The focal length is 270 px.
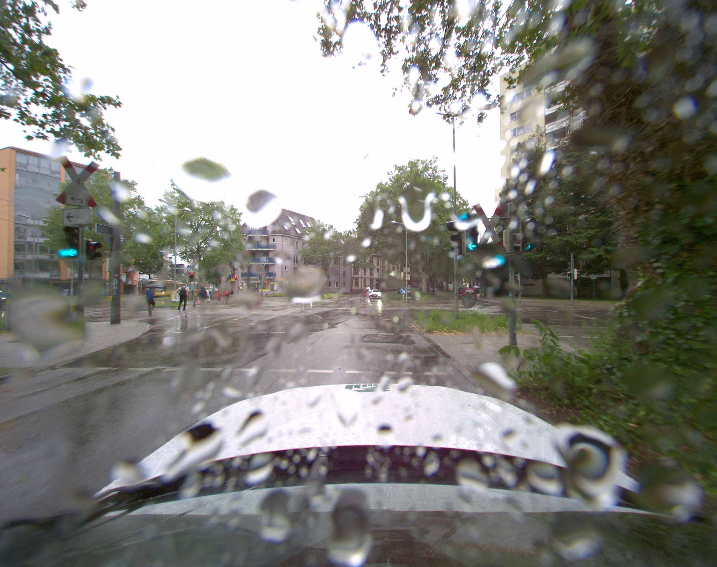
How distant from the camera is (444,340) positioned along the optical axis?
23.9ft

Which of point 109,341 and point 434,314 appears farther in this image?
point 434,314

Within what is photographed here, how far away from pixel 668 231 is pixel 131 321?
3766cm

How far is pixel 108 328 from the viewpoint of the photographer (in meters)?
10.4

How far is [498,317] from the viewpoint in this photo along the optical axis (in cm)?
952

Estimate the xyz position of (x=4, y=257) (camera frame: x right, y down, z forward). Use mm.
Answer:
(-56113, -3827, 41959)

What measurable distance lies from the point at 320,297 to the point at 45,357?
2935 cm

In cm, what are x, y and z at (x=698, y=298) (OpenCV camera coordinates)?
(2591, 125, 2075)

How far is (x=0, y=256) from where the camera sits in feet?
139

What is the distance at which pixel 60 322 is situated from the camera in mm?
12426

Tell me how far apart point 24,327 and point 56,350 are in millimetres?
7200

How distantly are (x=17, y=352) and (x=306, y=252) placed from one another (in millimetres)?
46532

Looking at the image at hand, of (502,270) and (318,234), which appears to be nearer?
(502,270)

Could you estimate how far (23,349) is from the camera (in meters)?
6.97

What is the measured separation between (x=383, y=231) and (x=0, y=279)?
6063 centimetres

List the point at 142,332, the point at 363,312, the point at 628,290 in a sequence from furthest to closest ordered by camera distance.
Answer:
the point at 628,290, the point at 363,312, the point at 142,332

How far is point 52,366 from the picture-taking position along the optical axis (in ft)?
17.4

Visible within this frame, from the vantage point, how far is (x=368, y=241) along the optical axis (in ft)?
124

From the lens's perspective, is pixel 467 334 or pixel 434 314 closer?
pixel 467 334

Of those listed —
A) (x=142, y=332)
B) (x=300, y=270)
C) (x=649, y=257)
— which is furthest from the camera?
(x=300, y=270)

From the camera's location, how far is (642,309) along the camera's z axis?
2232cm

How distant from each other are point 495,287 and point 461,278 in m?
41.5

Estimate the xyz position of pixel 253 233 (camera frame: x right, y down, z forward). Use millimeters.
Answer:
(-21417, -9254, 52294)
